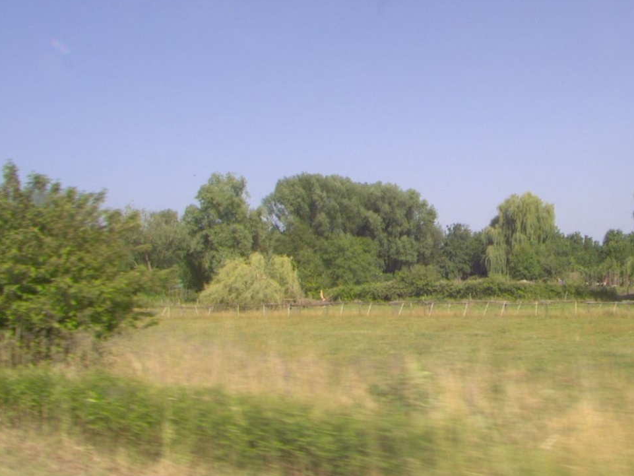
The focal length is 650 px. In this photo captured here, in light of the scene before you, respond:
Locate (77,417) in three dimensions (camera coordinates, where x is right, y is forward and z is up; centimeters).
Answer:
(-266, 789, -198)

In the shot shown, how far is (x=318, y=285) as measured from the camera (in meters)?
80.8

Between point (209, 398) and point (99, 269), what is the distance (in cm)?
699

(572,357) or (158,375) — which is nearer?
(158,375)

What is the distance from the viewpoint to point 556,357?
23.2m

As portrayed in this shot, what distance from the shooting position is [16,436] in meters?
8.16

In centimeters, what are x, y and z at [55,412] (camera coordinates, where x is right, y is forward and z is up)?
(-296, 810, -197)

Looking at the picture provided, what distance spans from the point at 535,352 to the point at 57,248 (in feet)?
61.7

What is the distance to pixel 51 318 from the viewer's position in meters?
11.0

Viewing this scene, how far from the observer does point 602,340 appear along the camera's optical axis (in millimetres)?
28977

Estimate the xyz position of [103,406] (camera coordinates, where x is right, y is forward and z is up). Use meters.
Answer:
(-2.23, 7.39, -1.75)

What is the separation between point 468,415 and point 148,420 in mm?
7604

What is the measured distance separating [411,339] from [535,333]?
6.87 m

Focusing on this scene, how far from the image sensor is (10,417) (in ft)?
28.7

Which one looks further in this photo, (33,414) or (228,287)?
(228,287)

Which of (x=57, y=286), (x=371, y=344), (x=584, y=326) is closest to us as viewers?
(x=57, y=286)

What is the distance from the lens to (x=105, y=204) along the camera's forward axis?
11638mm

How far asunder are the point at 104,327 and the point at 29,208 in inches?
97.6

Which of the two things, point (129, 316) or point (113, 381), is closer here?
point (113, 381)

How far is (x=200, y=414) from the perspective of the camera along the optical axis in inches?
251

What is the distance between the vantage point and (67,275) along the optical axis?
11.7 meters

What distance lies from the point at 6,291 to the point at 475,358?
52.8 ft

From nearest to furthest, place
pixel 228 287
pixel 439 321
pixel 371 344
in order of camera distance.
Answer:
pixel 371 344, pixel 439 321, pixel 228 287
